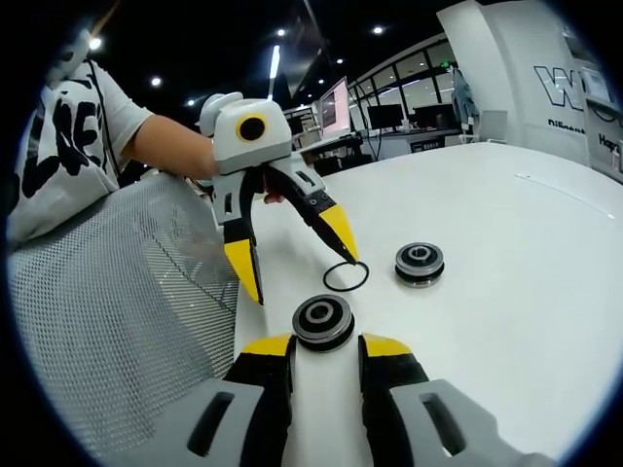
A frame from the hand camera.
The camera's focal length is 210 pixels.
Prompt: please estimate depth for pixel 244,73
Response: 2166 mm

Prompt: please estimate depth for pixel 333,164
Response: 2747 mm

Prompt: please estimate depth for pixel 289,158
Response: 194 mm

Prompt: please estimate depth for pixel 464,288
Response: 132 mm

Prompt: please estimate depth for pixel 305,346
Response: 130 mm

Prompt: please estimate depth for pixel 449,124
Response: 1441 mm

